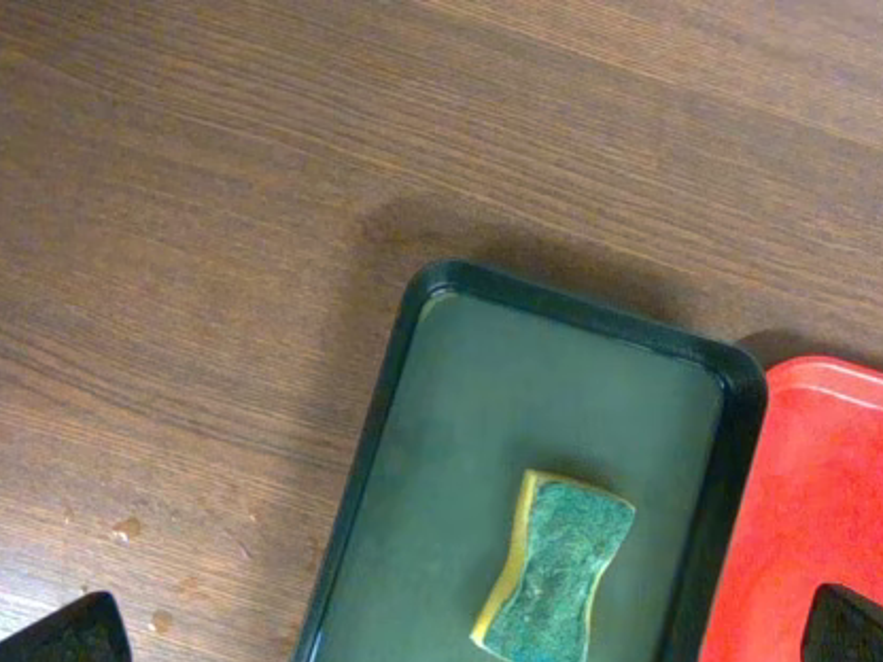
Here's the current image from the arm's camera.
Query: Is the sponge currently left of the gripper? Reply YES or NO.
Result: NO
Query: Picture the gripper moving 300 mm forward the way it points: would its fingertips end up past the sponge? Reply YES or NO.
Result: YES
